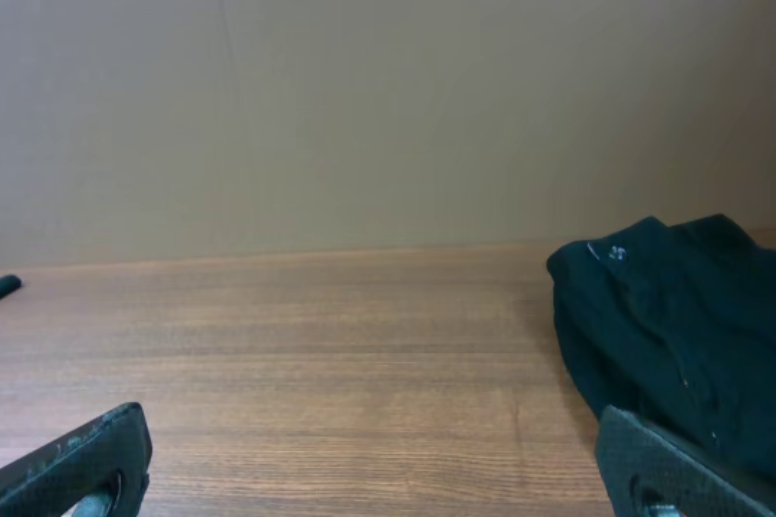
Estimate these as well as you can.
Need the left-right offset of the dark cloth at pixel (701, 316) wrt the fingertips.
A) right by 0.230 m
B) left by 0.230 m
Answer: A)
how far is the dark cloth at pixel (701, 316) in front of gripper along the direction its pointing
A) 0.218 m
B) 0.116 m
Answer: A)
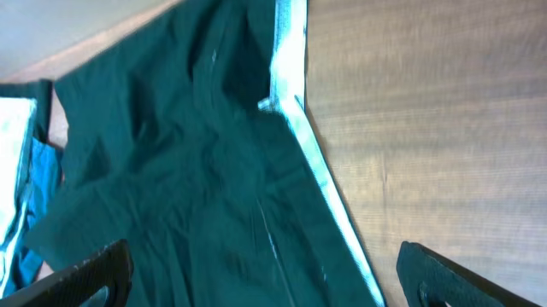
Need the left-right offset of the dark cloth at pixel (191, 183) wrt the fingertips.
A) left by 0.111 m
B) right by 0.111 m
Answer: A)
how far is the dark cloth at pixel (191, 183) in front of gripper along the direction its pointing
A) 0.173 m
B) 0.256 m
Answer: B)
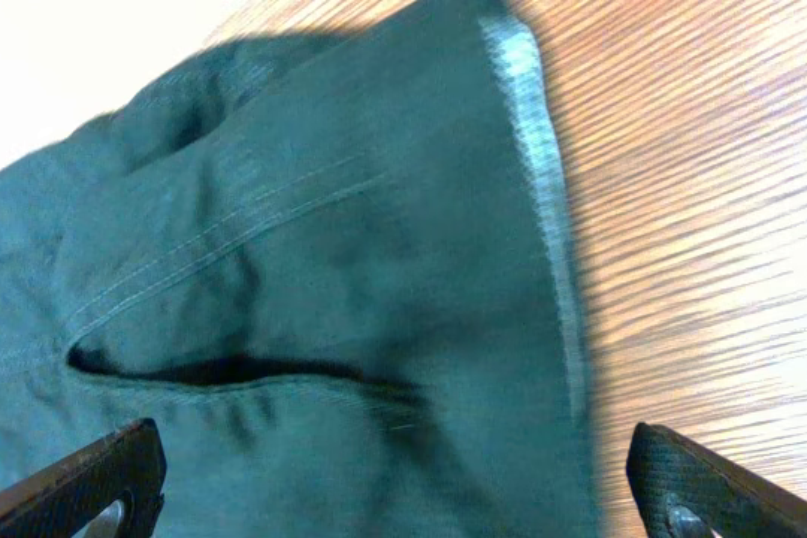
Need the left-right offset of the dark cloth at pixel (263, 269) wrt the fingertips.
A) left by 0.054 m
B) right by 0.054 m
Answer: A)
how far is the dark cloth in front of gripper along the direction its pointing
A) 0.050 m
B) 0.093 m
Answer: B)
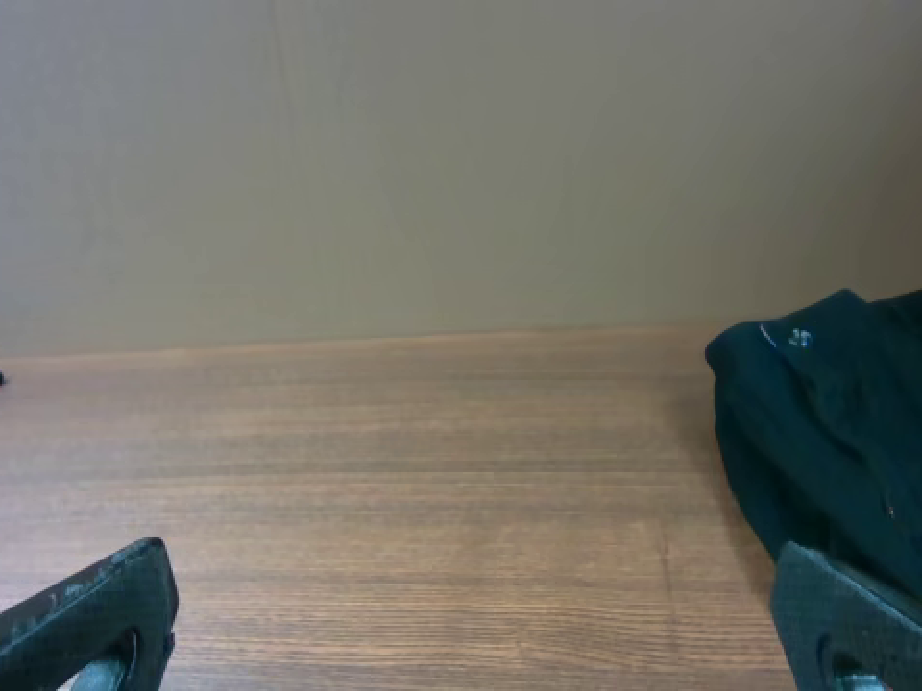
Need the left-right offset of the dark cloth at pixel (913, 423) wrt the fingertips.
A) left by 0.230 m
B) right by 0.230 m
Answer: B)
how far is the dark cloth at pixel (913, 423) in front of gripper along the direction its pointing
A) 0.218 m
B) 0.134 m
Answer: A)
